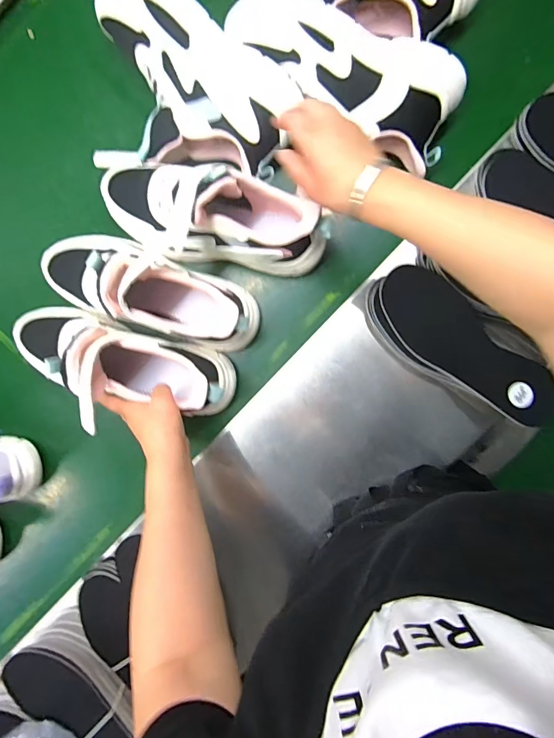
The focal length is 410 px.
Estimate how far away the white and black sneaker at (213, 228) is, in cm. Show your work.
Edges: (102, 196), (324, 231)
True size across the line of sight ≈ 25.1 cm
Apparent size = √((324 − 102)² + (231 − 196)²) = 225 px
Depth = focal length × true size ÷ apparent size = 410 × 25.1 ÷ 225 = 45.7 cm
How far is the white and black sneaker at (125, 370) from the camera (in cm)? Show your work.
Edges: (12, 336), (231, 402)
True size across the line of sight ≈ 26.0 cm
Apparent size = √((231 − 12)² + (402 − 336)²) = 229 px
Depth = focal length × true size ÷ apparent size = 410 × 26.0 ÷ 229 = 46.6 cm
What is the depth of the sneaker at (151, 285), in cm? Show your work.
Edges: (46, 251), (256, 335)
True size across the line of sight ≈ 25.9 cm
Apparent size = √((256 − 46)² + (335 − 251)²) = 226 px
Depth = focal length × true size ÷ apparent size = 410 × 25.9 ÷ 226 = 47.0 cm
